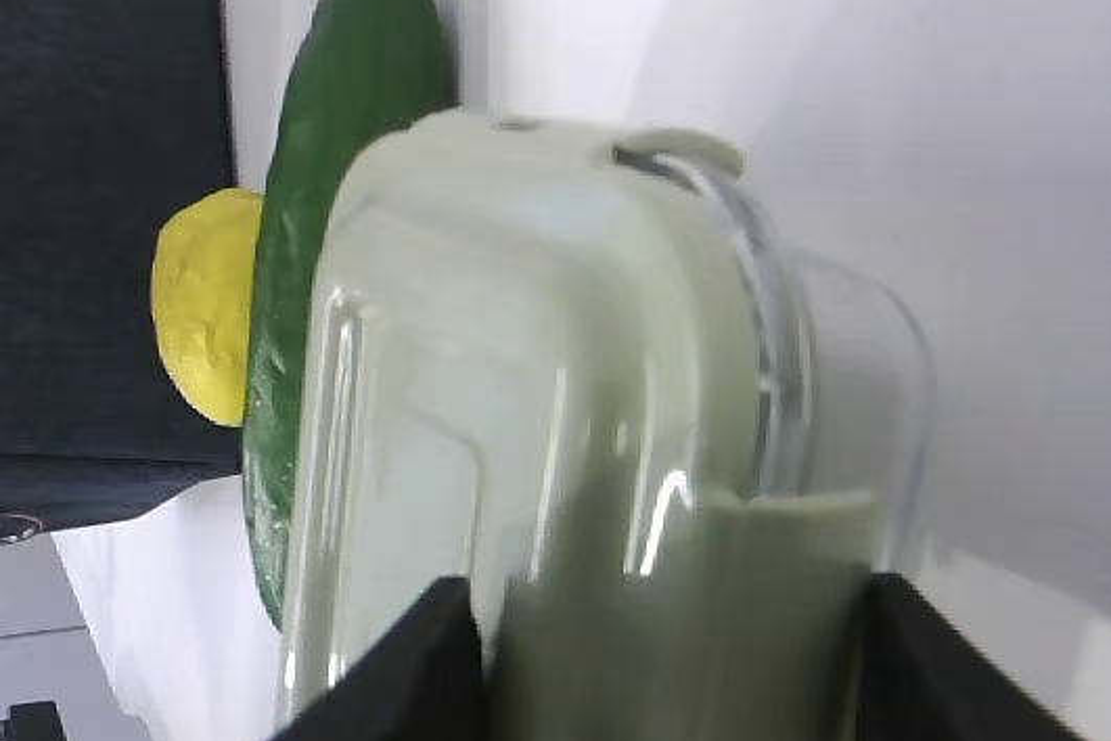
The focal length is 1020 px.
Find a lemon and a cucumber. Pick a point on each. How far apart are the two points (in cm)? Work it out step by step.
Lemon: at (206, 243), depth ≈ 29.3 cm
Cucumber: at (373, 70), depth ≈ 23.8 cm
Offset across the image ≈ 7.0 cm
Depth offset = 29.3 − 23.8 = 5.5 cm
Distance = √(offset across the image² + depth offset²) = √(7.0² + 5.5²) = 8.9 cm
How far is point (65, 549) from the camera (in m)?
0.697
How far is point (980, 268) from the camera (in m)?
0.141
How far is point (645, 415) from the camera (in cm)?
10.1
